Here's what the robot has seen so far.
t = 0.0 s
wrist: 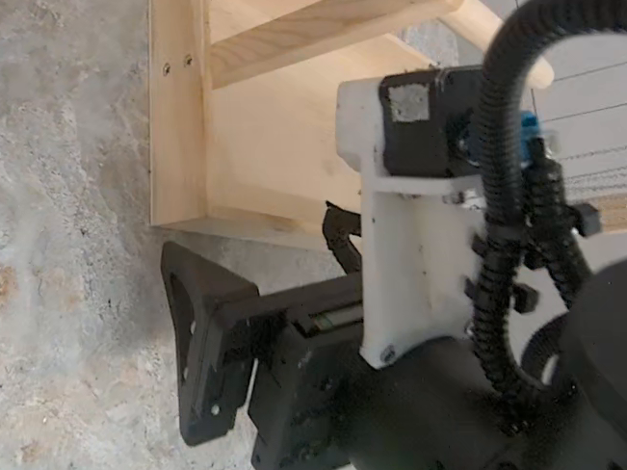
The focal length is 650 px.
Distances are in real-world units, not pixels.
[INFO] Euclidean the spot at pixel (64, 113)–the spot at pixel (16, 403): 11.6 centimeters
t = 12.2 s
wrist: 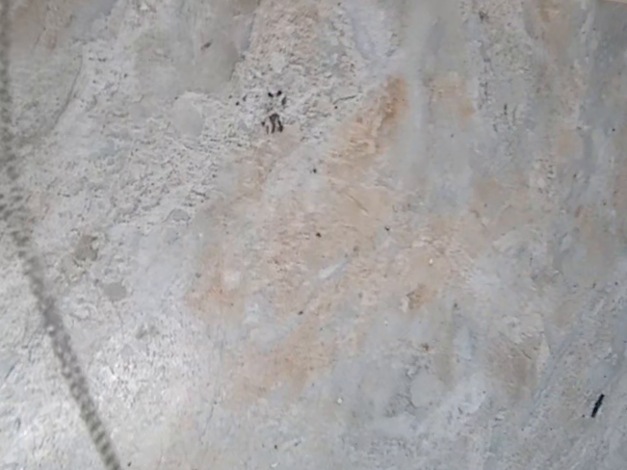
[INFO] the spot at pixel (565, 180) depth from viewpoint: 28.0 centimeters
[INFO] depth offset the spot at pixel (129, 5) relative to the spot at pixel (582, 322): -17.2 centimeters
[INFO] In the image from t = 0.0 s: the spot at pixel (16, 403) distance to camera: 24.3 centimeters
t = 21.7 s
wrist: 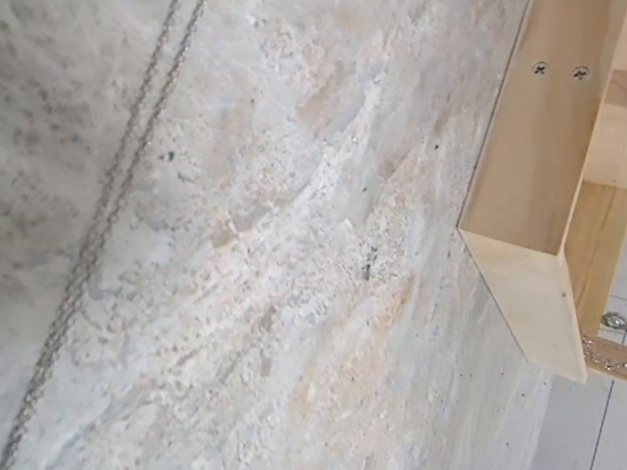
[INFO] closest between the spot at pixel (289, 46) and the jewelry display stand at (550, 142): the spot at pixel (289, 46)
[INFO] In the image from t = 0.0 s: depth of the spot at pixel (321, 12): 28.8 centimeters
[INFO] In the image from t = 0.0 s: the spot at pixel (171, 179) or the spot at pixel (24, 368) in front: the spot at pixel (24, 368)
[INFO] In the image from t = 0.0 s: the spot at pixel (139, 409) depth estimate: 29.5 centimeters
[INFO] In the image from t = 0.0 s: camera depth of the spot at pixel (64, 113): 27.1 centimeters
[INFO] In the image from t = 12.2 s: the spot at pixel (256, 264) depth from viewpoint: 18.2 centimeters
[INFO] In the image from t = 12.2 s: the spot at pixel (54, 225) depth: 13.8 centimeters
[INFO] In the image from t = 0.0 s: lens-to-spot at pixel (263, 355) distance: 25.5 centimeters
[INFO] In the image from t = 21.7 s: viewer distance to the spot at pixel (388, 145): 21.1 centimeters
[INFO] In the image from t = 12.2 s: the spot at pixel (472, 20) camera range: 22.2 centimeters
